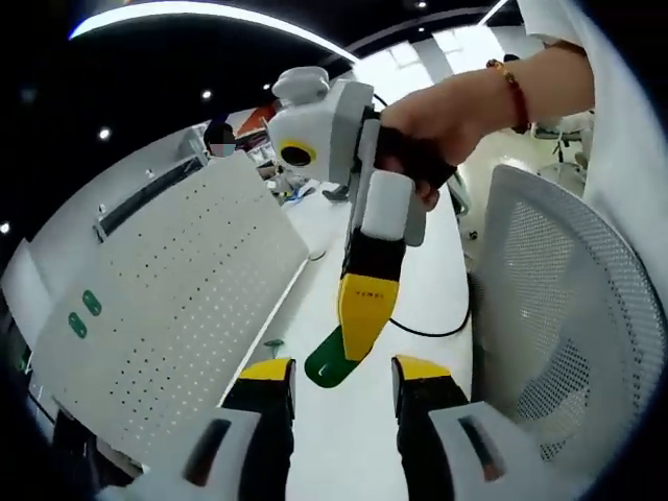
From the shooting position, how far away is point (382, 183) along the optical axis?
0.095 meters

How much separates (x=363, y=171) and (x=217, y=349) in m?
0.426

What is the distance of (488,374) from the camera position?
0.632 feet

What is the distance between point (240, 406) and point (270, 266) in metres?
0.487

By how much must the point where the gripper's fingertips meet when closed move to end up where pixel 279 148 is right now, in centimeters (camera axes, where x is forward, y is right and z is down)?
(1.4, -4.0, -12.5)

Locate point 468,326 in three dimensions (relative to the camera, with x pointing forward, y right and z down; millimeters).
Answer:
(245, 169, 93)

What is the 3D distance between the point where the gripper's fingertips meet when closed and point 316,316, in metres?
0.310

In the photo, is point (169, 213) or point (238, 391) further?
point (169, 213)

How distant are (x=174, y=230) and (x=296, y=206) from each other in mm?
1053

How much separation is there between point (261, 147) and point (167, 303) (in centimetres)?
347.2

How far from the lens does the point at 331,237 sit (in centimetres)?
69.0

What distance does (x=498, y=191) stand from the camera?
0.209 m

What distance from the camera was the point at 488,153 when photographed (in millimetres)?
2455

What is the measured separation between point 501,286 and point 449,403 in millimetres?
216

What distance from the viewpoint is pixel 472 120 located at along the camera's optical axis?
118mm

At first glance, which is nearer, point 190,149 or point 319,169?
point 319,169

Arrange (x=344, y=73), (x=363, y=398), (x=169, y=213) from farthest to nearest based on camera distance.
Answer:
(x=344, y=73) → (x=169, y=213) → (x=363, y=398)

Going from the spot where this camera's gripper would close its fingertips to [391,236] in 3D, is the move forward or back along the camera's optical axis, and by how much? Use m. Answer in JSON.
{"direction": "back", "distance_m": 0.026}

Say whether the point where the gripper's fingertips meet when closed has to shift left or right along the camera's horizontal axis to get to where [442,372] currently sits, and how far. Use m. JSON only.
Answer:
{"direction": "right", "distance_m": 0.051}

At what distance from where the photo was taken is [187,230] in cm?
35.6

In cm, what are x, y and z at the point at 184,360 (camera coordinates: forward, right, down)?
(29.5, -28.4, 19.2)

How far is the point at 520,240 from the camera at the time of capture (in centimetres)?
18.0

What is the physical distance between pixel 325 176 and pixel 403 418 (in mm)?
165

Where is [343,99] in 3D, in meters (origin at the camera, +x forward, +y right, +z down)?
(0.111, 0.003, -0.096)

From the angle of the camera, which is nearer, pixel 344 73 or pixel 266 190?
pixel 266 190

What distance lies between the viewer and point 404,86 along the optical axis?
4098 mm

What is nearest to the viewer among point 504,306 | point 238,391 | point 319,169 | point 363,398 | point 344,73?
point 238,391
